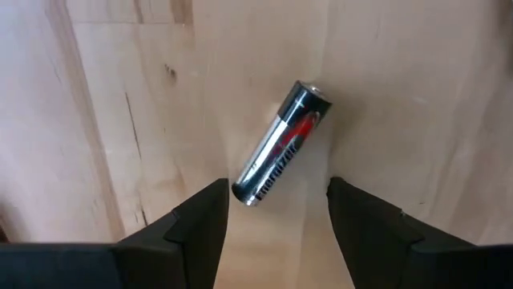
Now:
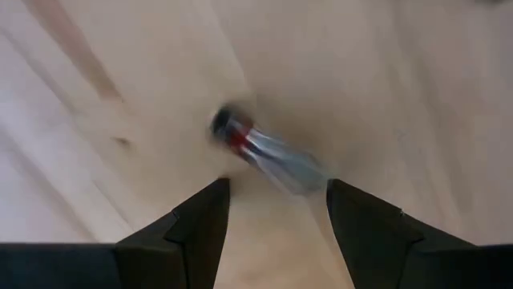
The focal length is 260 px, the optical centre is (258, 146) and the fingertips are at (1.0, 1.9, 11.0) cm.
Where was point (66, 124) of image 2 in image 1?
[128, 29]
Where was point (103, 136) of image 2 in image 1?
[155, 58]
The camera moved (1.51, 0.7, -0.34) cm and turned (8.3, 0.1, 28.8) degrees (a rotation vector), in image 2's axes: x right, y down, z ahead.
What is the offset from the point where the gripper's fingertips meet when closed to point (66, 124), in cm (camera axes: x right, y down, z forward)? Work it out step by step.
In image 1: (128, 29)
Lens distortion: small
Without the rotation = (128, 29) rotated by (-8.3, -0.1, -28.8) degrees = (102, 143)
Disparity in x = 102 − 66 = 36 px
Pixels from centre = 102 − 258 = -156 px
Depth = (focal length × move right − pixels from centre × move ahead) ÷ disparity = (260 × 1.51 − (-156) × (-0.34)) ÷ 36 = (392.6 − 53.04) ÷ 36 = 339.56 ÷ 36 = 9.4 cm
Right of the camera = (x − centre x) × depth ÷ focal length = (66 − 258) × 9.4 ÷ 260 = -6.9 cm
Down from the camera = (y − centre y) × depth ÷ focal length = (124 − 146) × 9.4 ÷ 260 = -0.8 cm
From the fingertips = (right, down, depth) − fingertips = (-6.9, -0.8, 9.4) − (1.0, 1.9, 11.0) = (-7.9, -2.7, -1.6) cm
Between the fingers? no
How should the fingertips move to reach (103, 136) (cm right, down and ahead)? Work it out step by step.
In image 1: (155, 58)
Lens distortion: small
Without the rotation = (155, 58) rotated by (-8.3, -0.1, -28.8) degrees = (137, 155)
Disparity in x = 137 − 103 = 34 px
Pixels from centre = 137 − 258 = -121 px
Depth = (focal length × move right − pixels from centre × move ahead) ÷ disparity = (260 × 1.51 − (-121) × (-0.34)) ÷ 34 = (392.6 − 41.14) ÷ 34 = 351.46 ÷ 34 = 10.3 cm
Right of the camera = (x − centre x) × depth ÷ focal length = (103 − 258) × 10.3 ÷ 260 = -6.1 cm
Down from the camera = (y − centre y) × depth ÷ focal length = (136 − 146) × 10.3 ÷ 260 = -0.4 cm
From the fingertips = (right, down, depth) − fingertips = (-6.1, -0.4, 10.3) − (1.0, 1.9, 11.0) = (-7.1, -2.3, -0.7) cm
Between the fingers? no
